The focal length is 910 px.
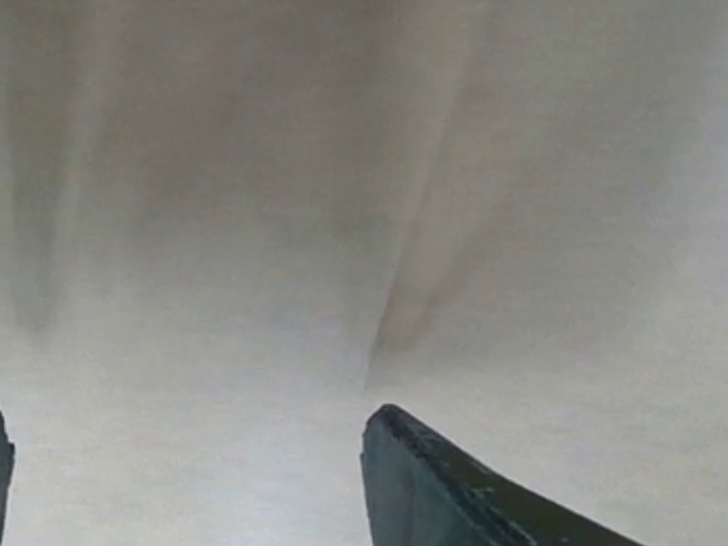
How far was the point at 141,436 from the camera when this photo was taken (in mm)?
181

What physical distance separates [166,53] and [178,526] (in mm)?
106

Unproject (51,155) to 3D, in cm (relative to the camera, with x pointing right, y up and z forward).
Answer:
(-5.3, 2.0, 14.8)

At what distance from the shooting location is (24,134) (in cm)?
14.6

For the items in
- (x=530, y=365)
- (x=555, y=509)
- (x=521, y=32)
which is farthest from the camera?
(x=530, y=365)

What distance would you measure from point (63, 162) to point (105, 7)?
2.8 centimetres

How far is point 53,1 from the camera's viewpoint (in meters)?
0.134

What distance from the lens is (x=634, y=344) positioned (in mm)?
166

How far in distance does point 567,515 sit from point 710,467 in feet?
0.298

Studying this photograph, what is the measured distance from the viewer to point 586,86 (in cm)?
14.1

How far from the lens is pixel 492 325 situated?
16.5cm

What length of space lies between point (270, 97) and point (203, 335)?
0.049 m

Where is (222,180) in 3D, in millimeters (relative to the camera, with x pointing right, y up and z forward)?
(-24, 15, 150)

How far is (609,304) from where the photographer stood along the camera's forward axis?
16.2 cm

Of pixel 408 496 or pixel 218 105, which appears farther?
pixel 218 105

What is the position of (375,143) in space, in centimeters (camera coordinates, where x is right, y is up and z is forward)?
(0.1, 2.0, 14.6)

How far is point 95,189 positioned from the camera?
15.1 cm

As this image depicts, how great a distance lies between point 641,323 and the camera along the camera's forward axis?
0.164 meters

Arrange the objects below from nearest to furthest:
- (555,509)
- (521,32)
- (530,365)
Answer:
1. (555,509)
2. (521,32)
3. (530,365)

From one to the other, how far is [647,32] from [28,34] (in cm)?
9.1

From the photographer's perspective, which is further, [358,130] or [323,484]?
[323,484]

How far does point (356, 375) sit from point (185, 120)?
0.190 feet

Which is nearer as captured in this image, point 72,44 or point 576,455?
point 72,44
